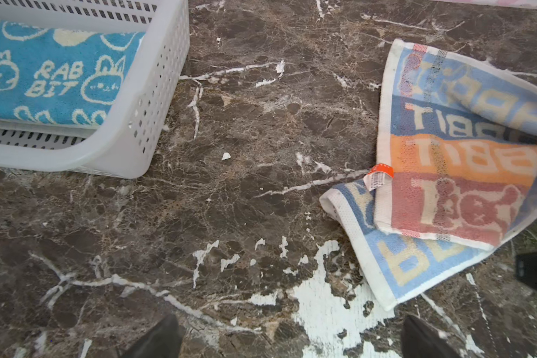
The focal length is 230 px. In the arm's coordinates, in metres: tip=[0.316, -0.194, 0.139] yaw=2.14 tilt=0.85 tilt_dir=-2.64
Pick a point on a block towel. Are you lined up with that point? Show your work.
Block towel: pixel (466, 162)
Going straight down, the gripper lands at: (275, 310)
Offset right in the picture ≈ 0.199 m
Offset up in the picture ≈ 0.133 m
Picture right, in the arm's axes = (cos(yaw), sin(yaw)) = (cos(2.14), sin(2.14)) = (-0.539, 0.842)
Picture up, in the arm's axes = (-sin(yaw), cos(yaw)) = (-0.842, -0.539)
Move = offset right × picture right + offset up × picture up = 0.199 × (-0.539, 0.842) + 0.133 × (-0.842, -0.539) = (-0.219, 0.096) m
New position = tip + move = (0.316, -0.194) + (-0.219, 0.096) = (0.097, -0.098) m
Distance to move = √((-0.219)² + 0.096²) = 0.239 m
Lined up (within 0.02 m)? 0.239 ≥ 0.02, so no
